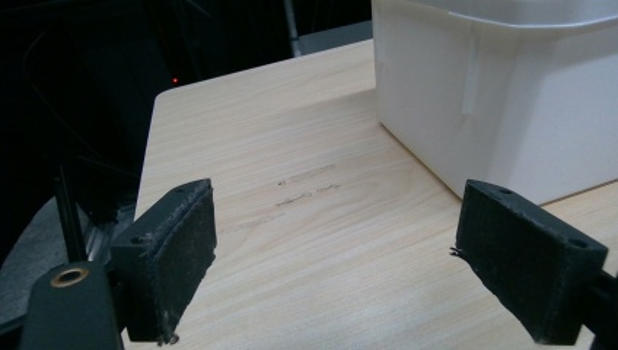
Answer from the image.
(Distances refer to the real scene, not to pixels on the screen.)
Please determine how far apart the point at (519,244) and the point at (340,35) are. Around 1705 mm, point to point.
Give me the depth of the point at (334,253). Estimated at 216 mm.
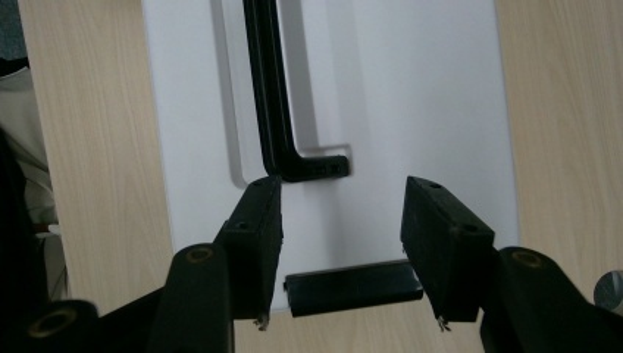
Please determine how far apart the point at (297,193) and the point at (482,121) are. Around 99 mm, point to point.
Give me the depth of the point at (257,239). Estimated at 73 mm.
